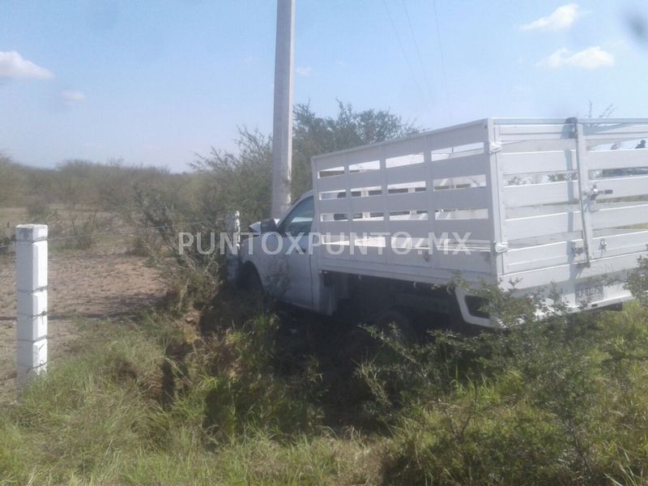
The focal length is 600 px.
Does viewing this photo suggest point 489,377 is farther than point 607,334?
Yes

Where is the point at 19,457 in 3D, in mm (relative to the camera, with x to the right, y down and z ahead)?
(-1964, 1380, 3850)

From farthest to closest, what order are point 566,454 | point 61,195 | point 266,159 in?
point 61,195 → point 266,159 → point 566,454

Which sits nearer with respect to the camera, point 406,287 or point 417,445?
point 417,445

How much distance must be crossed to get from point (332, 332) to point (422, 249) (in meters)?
2.12

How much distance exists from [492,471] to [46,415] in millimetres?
3128

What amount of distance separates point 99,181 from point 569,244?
15.9 m

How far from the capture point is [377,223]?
546cm

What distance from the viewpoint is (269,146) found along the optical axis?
11688 mm

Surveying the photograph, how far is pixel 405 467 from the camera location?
12.5 feet

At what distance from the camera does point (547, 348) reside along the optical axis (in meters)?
3.48

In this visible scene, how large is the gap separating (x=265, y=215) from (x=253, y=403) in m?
5.24

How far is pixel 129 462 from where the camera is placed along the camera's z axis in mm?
4027

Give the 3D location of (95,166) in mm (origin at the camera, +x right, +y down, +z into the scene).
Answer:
(-7965, -2674, 20875)

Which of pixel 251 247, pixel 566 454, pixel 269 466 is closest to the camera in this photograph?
pixel 566 454

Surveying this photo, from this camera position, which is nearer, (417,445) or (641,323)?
(417,445)

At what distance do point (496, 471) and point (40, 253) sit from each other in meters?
3.83

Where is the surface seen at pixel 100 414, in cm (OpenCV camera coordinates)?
(-163, 125, 436)

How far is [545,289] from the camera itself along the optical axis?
455cm

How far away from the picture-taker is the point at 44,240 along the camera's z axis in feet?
16.4

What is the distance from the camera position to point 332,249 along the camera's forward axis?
610 cm

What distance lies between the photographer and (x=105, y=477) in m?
3.84

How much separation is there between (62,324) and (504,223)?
4812 millimetres
